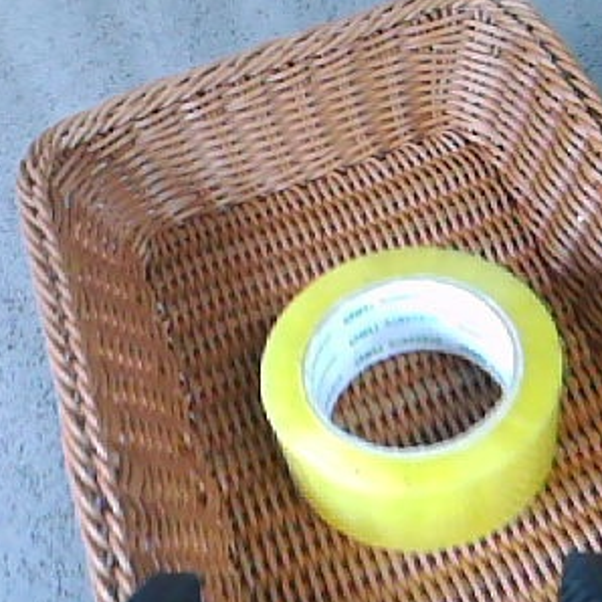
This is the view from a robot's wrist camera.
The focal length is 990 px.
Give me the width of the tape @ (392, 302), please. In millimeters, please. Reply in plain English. In reality, the tape @ (392, 302) is 106 millimeters wide.
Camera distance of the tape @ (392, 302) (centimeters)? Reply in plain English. The z-distance from the camera to the tape @ (392, 302) is 39.2 centimeters.
